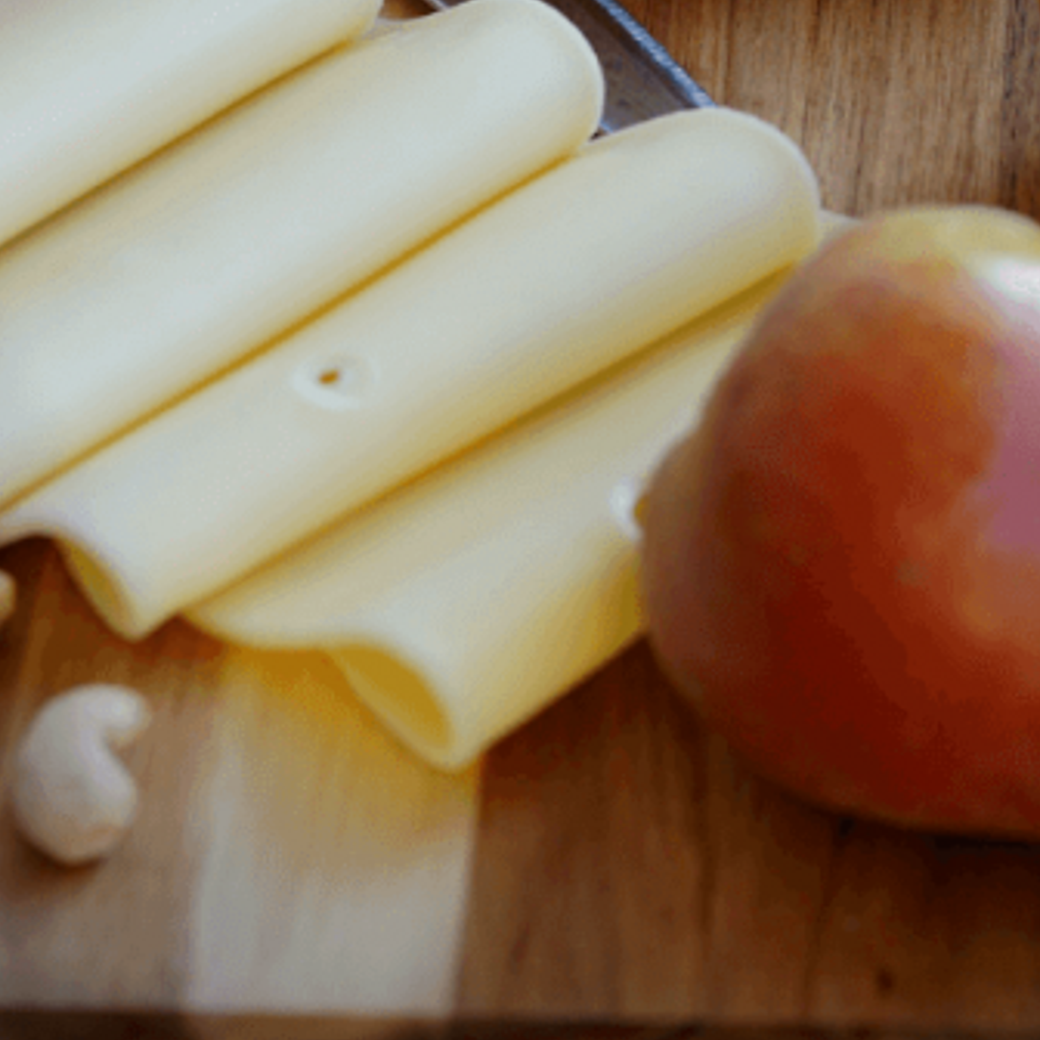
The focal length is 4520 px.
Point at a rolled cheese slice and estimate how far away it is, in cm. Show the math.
Location: (493, 558)
Opposite edges: (345, 670), (778, 286)
Size in the image = √((778 − 345)² + (670 − 286)²) = 579 px
Real size ≈ 6.5 cm
Distance from the camera = focal length × real size / size in the image = 4520 × 6.5 / 579 = 50.7 cm
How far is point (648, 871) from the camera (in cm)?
49.5
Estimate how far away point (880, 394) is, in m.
0.469
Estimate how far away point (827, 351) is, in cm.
47.3
